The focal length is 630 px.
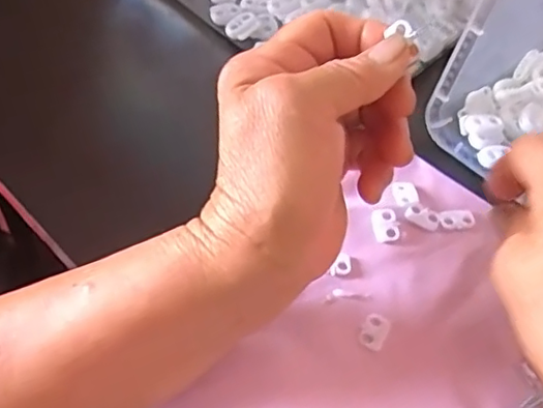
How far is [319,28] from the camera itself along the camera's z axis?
0.895 ft

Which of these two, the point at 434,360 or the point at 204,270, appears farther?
the point at 434,360

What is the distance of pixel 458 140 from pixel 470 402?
0.15 meters

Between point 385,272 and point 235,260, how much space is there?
0.11 m

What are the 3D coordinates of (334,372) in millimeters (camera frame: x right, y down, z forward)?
(28, 76, 284)

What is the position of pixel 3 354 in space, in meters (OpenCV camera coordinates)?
(-0.102, 0.057, 0.243)

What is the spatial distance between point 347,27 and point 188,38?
6.38 inches

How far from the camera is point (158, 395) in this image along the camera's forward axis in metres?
0.26

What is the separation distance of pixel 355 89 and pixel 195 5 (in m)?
0.21

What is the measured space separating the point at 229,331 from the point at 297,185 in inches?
2.62

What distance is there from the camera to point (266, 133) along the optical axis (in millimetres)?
236

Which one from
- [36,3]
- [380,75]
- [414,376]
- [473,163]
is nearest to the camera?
[380,75]

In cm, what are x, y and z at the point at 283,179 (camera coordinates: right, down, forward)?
(0.5, -0.9, 23.3)

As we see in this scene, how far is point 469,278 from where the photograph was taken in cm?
31.9

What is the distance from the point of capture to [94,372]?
9.63 inches

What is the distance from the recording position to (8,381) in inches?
9.56

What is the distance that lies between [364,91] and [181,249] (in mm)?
97

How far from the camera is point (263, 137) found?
0.24 meters

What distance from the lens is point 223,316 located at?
247 millimetres

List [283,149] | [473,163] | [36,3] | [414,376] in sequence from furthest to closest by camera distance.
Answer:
1. [36,3]
2. [473,163]
3. [414,376]
4. [283,149]

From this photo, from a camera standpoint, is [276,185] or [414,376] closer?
[276,185]

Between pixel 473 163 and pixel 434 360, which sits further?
pixel 473 163

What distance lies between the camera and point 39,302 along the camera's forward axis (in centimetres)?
25.5
